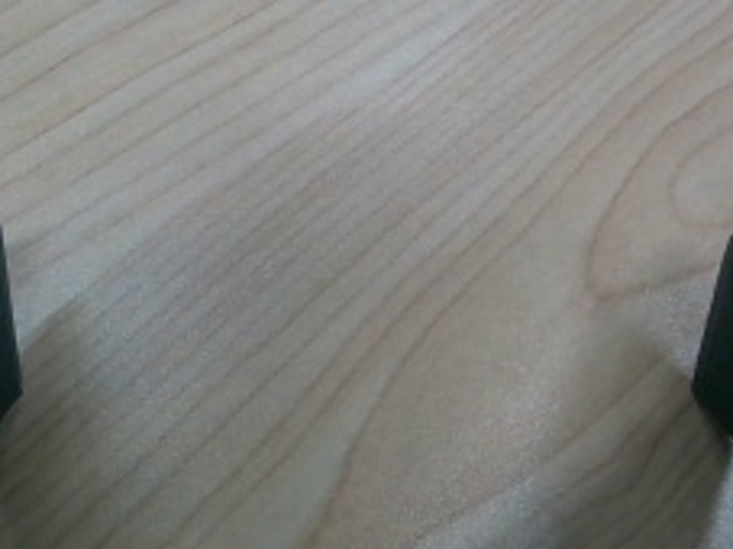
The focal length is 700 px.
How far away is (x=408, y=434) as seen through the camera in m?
0.098

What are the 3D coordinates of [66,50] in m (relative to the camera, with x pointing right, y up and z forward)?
(-0.052, 0.039, 0.114)

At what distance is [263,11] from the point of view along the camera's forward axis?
0.121 meters

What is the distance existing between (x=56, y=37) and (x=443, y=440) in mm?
92

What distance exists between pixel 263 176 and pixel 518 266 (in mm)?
42

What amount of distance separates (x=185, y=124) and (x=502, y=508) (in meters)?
0.074

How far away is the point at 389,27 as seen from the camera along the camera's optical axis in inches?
4.82

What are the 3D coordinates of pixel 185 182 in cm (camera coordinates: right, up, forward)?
(-2.9, 1.5, 10.8)

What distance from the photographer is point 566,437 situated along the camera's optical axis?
10.0cm

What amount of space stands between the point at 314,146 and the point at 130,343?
0.139 feet

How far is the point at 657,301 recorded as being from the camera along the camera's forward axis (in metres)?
0.109

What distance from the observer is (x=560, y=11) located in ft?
0.419

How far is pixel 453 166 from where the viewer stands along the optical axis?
114 millimetres

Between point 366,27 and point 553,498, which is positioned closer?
point 553,498

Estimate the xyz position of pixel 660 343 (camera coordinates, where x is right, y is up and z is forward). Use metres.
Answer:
(0.042, -0.010, 0.107)

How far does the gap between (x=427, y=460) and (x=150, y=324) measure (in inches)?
1.69

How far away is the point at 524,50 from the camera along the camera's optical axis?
0.406ft

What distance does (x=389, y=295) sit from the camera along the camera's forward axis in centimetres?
10.5

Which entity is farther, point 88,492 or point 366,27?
point 366,27

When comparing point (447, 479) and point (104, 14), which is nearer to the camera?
point (447, 479)

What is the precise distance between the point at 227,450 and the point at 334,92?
2.37 inches
